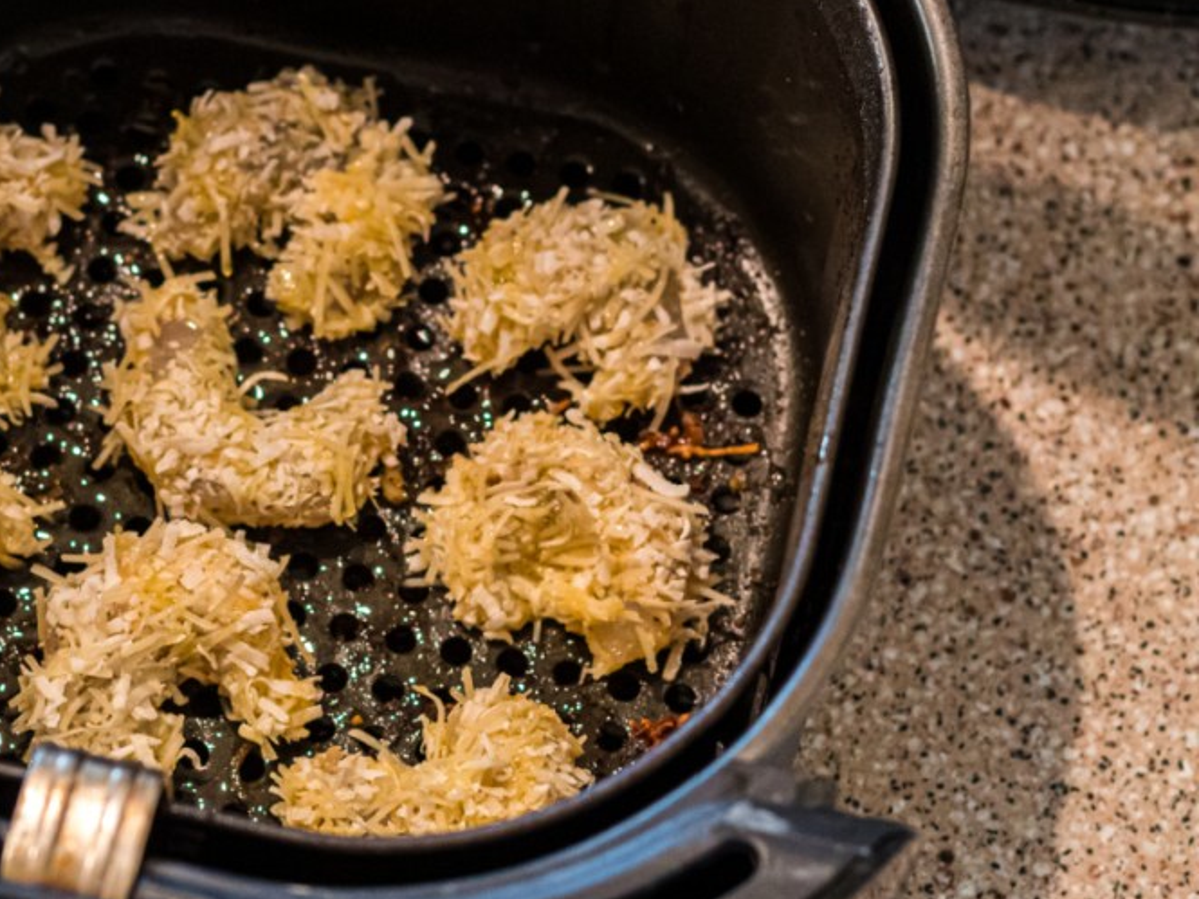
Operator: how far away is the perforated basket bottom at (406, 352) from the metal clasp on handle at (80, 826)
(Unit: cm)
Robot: Just about 17.9 cm.
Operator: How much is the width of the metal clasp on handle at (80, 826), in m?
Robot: I'd put it at 0.024 m.
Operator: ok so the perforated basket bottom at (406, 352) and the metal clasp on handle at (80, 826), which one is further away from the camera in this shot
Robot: The more distant is the perforated basket bottom.
